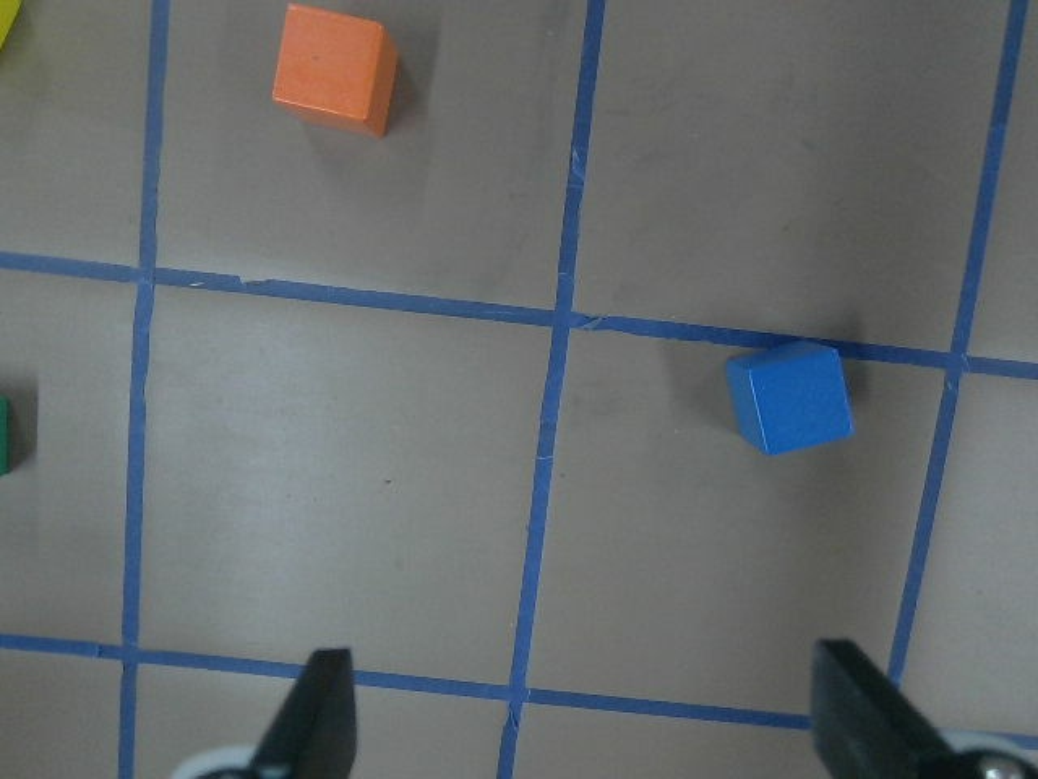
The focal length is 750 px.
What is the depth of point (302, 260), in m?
0.44
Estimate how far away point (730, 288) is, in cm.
44.0
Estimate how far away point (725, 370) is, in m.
0.45
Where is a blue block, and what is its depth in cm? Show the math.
Pixel: (787, 388)
Opposite edges: (778, 348), (802, 447)
Size in pixels = sqrt((802 - 778)**2 + (447 - 348)**2) = 102 px
Actual size ~ 5.7 cm
Distance = focal length * actual size / size in pixels = 750 * 5.7 / 102 = 41.9 cm
